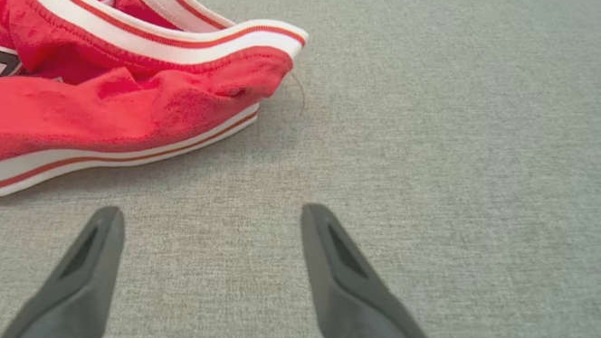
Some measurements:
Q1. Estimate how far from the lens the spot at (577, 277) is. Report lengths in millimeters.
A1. Roughly 175 millimeters.

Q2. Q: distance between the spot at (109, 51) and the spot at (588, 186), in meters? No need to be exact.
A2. Straight line: 0.21 meters.

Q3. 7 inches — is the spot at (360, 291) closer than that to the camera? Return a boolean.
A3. True

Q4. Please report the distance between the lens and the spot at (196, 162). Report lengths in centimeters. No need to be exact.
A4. Maybe 20 centimeters.

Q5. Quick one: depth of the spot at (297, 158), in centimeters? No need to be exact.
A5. Close to 21 centimeters.

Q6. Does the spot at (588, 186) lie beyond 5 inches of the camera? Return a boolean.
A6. True

